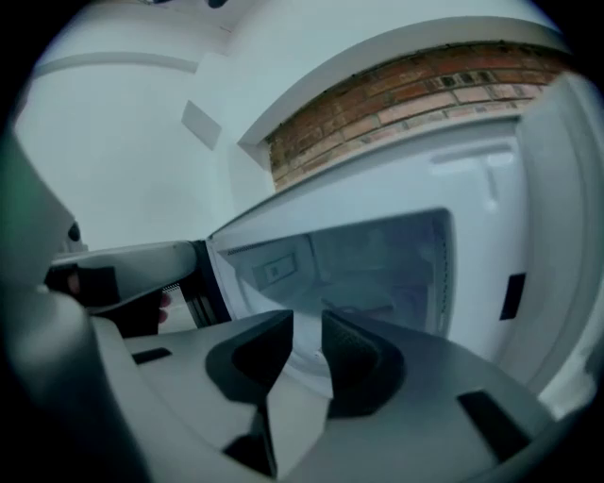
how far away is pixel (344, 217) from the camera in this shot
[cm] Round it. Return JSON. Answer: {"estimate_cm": 7}
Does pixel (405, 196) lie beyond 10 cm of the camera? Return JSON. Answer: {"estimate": false}
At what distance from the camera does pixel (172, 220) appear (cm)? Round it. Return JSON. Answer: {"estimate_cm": 43}
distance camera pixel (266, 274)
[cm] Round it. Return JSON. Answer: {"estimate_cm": 32}
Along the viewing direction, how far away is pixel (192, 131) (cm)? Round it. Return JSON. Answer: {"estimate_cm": 47}
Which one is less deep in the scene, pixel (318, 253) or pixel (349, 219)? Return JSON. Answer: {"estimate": "pixel (349, 219)"}
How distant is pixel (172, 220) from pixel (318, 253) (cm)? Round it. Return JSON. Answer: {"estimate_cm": 57}
